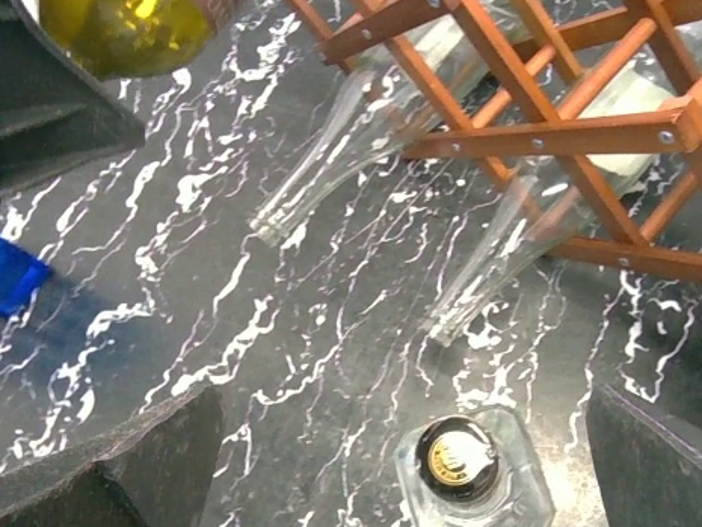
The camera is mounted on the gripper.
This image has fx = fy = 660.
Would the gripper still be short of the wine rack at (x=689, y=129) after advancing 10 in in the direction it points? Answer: Nope
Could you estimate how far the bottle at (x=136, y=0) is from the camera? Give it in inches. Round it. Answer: ~10 in
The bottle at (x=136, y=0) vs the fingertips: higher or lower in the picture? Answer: Higher
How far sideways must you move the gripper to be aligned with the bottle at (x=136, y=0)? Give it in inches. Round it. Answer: Left 4 in
